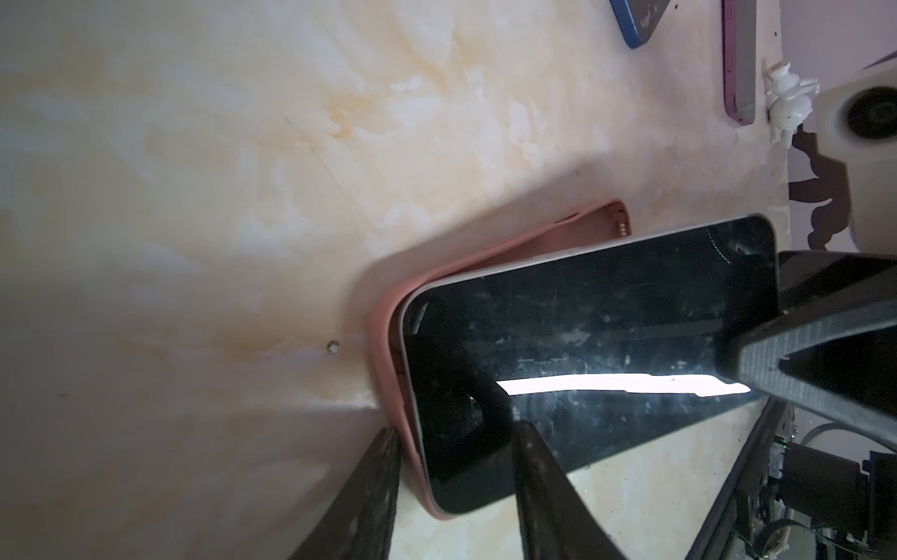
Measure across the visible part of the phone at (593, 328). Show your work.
Real size ≈ 7.1 cm
Opposite edges: (575, 249), (621, 450)
Size in the image = √((621 − 575)² + (450 − 249)²) = 206 px
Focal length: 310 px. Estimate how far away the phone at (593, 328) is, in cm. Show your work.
Depth = focal length × real size ÷ size in the image = 310 × 7.1 ÷ 206 = 10.7 cm
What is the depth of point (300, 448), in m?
0.083
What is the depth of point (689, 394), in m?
0.120
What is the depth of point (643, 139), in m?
0.198
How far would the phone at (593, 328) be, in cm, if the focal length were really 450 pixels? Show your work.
Depth = focal length × real size ÷ size in the image = 450 × 7.1 ÷ 206 = 15.5 cm
